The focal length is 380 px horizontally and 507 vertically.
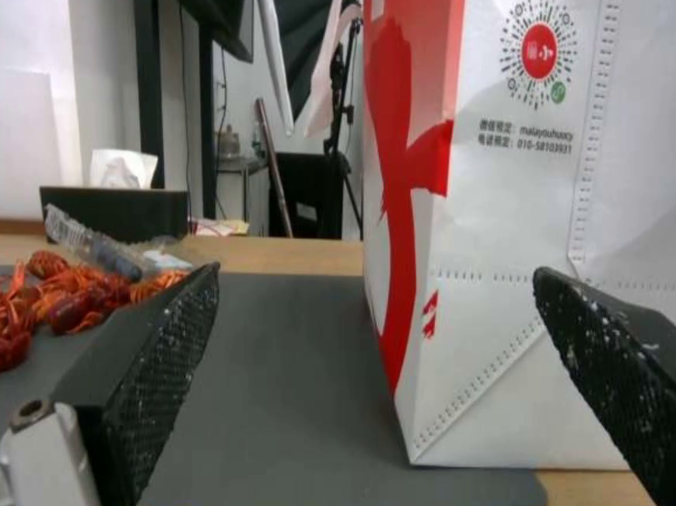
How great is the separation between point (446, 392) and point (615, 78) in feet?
0.521

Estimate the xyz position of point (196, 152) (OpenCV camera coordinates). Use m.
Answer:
(-0.497, -0.266, 1.325)

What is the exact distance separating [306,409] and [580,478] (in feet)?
0.618

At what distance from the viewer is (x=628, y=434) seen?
0.269 feet

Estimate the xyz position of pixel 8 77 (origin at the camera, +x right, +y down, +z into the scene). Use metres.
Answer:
(-0.612, -0.245, 0.699)

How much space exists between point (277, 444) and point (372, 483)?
72 millimetres

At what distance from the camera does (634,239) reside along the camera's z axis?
0.683 feet

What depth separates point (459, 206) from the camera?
0.206 meters

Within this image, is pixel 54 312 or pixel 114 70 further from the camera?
pixel 114 70

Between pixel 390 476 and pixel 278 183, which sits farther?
pixel 278 183

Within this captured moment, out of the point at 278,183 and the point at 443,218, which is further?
the point at 278,183

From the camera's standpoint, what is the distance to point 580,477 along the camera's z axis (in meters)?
0.227

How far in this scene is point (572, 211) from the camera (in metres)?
0.207

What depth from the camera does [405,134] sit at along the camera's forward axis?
246 mm

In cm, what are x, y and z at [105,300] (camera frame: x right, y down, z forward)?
(-25.3, 3.9, 40.9)

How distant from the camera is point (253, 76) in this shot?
2.644 meters

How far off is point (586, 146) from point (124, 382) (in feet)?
0.749

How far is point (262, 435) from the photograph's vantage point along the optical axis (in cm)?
26.8

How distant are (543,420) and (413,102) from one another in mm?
166

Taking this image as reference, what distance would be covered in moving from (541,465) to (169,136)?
1.084m

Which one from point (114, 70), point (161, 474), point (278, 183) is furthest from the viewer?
point (278, 183)

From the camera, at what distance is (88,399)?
72mm

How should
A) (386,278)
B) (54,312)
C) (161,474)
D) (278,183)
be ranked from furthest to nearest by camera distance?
(278,183), (54,312), (386,278), (161,474)
